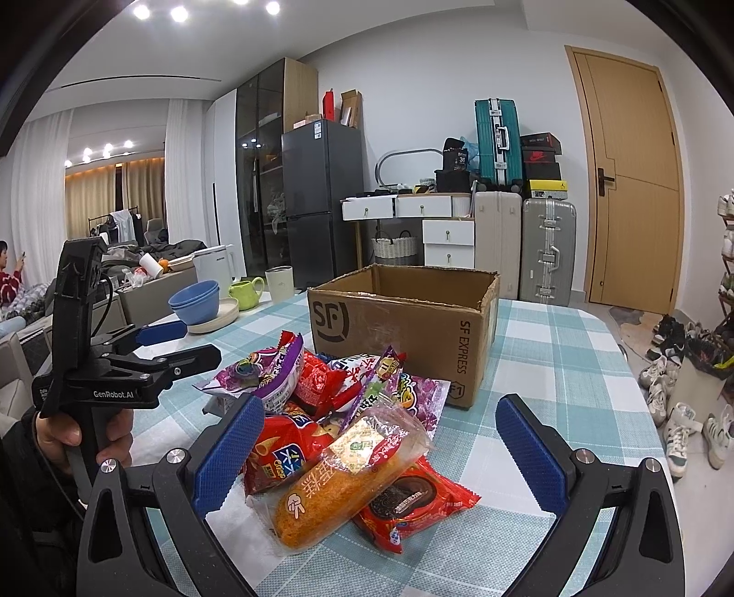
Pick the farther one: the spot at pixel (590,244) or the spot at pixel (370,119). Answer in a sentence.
My answer is the spot at pixel (370,119).

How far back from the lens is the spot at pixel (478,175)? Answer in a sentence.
It's 2.00 meters away.

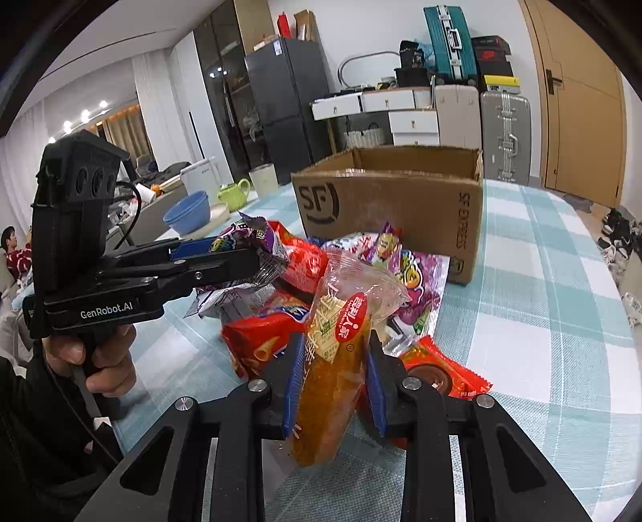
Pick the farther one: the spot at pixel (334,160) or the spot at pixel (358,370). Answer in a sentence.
My answer is the spot at pixel (334,160).

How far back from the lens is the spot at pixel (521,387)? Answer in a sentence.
It's 0.15 meters away.

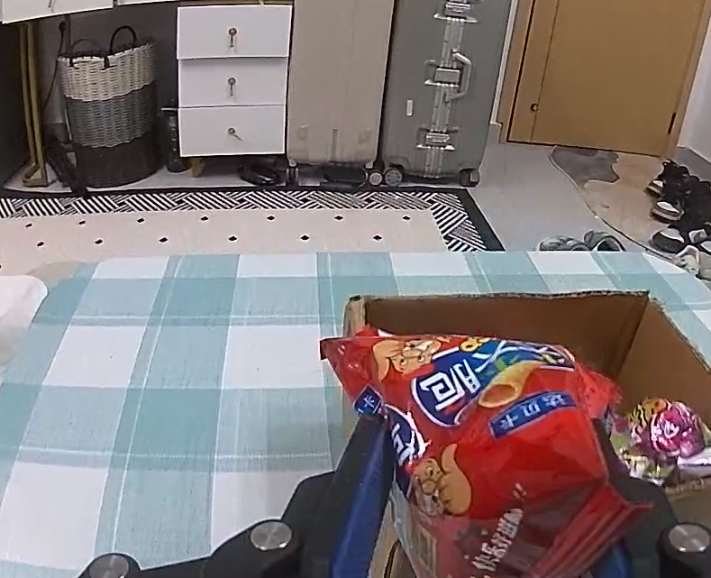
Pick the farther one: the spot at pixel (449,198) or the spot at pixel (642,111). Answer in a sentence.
My answer is the spot at pixel (642,111).

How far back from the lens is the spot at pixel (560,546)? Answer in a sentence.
It's 0.08 meters away.

